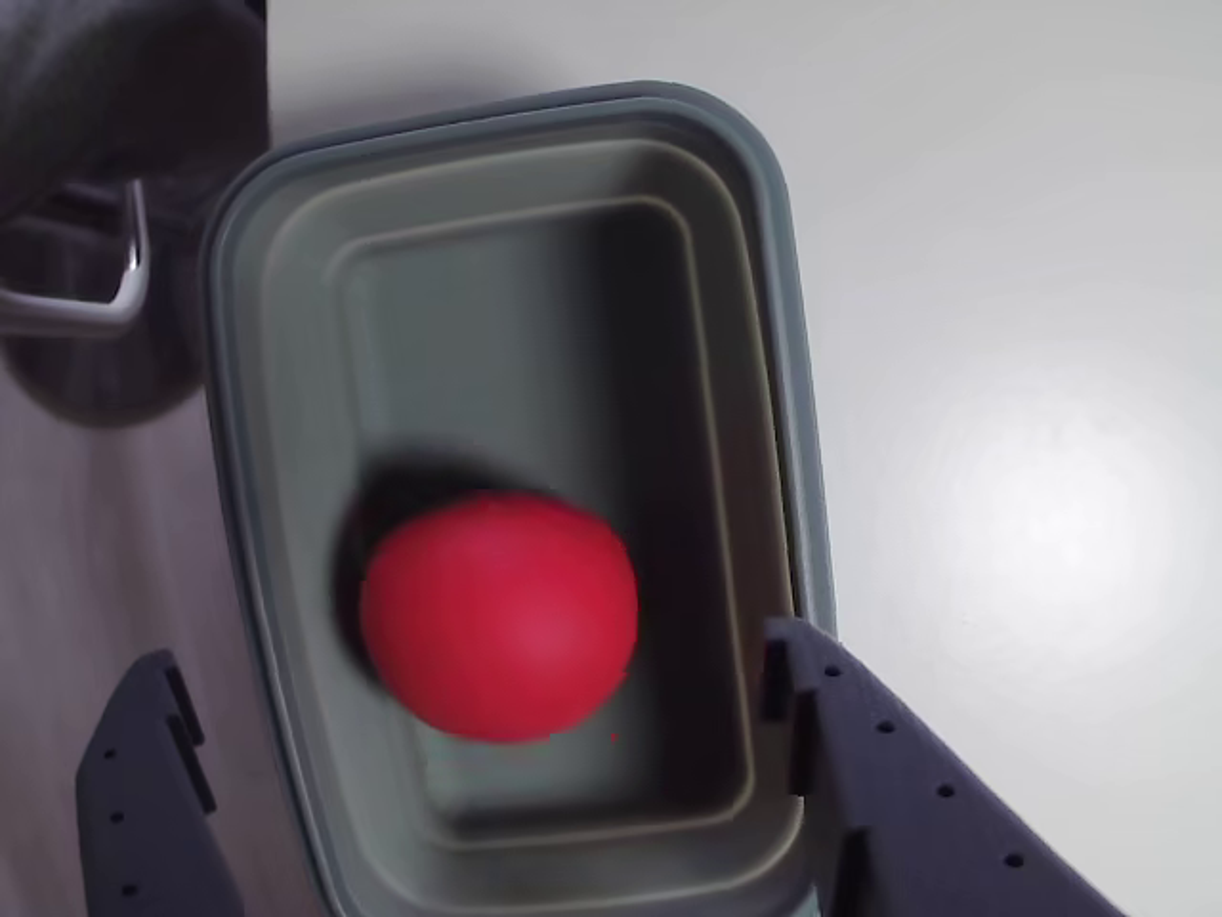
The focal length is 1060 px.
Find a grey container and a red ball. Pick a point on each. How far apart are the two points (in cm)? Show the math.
Grey container: at (537, 295), depth ≈ 25.4 cm
Red ball: at (499, 602), depth ≈ 20.1 cm
Difference in the image plane ≈ 6.8 cm
Depth difference = 25.4 - 20.1 = 5.3 cm
Straight-line distance = √(difference in the image plane² + depth difference²) = √(6.8² + 5.3²) = 8.6 cm
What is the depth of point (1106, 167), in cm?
26.9
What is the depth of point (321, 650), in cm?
21.3
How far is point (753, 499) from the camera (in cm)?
22.1
